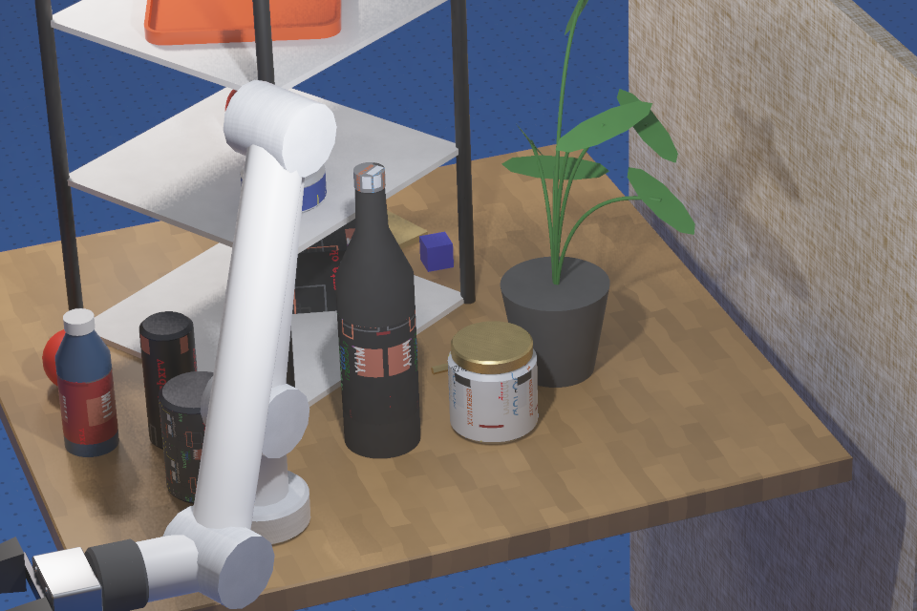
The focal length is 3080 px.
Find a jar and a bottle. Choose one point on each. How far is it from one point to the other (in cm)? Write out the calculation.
Jar: at (493, 382), depth: about 299.0 cm
Bottle: at (86, 388), depth: about 299.4 cm
Gap in the image plane: about 39.6 cm
Depth gap = 299.4 - 299.0 = 0.4 cm
Distance = sqrt(gap in the image plane^2 + depth gap^2) = sqrt(39.6^2 + 0.4^2) = 39.6 cm
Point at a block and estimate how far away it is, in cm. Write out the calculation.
Position in the image: (437, 251)
Edge pixels: (433, 234), (439, 269)
Size in pixels = sqrt((439 - 433)^2 + (269 - 234)^2) = 36 px
True size: about 3.8 cm
Depth = focal length * true size / size in pixels = 3080 * 3.8 / 36 = 325.1 cm
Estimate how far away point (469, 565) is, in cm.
289.7
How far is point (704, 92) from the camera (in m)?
3.368
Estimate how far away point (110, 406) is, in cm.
302.1
